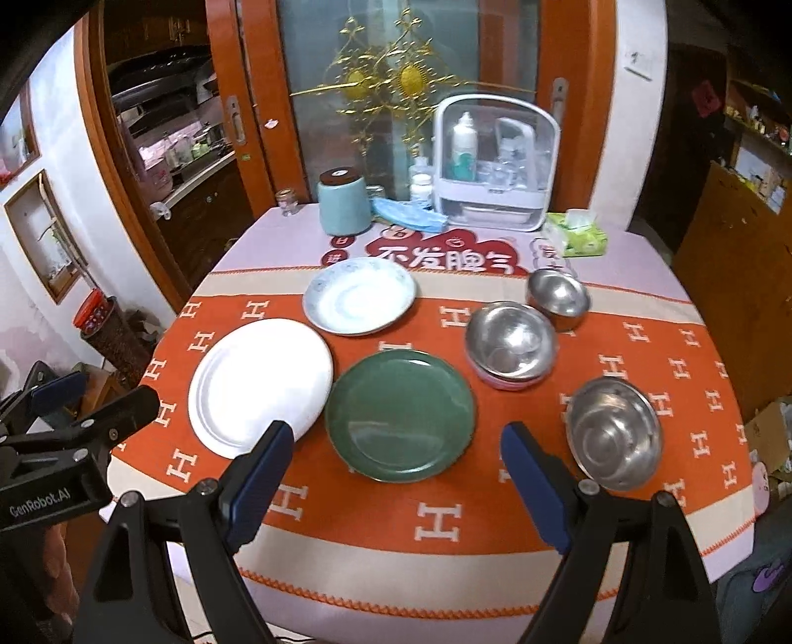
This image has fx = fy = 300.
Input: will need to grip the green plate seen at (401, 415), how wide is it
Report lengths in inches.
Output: 7.0 in.
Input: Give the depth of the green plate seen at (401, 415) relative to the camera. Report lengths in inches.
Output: 14.2 in.
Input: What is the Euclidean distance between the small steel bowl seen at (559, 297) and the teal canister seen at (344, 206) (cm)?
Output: 44.5 cm.
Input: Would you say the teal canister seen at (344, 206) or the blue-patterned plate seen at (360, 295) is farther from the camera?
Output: The teal canister.
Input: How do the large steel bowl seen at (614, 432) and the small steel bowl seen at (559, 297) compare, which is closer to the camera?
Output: The large steel bowl.
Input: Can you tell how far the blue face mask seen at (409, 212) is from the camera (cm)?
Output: 61.3 cm.
